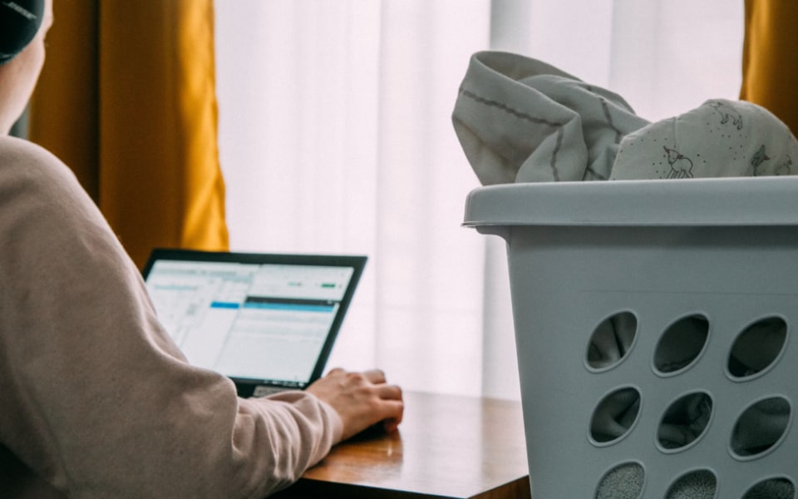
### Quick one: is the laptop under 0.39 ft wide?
no

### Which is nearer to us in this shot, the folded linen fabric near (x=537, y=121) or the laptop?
The folded linen fabric, it seems.

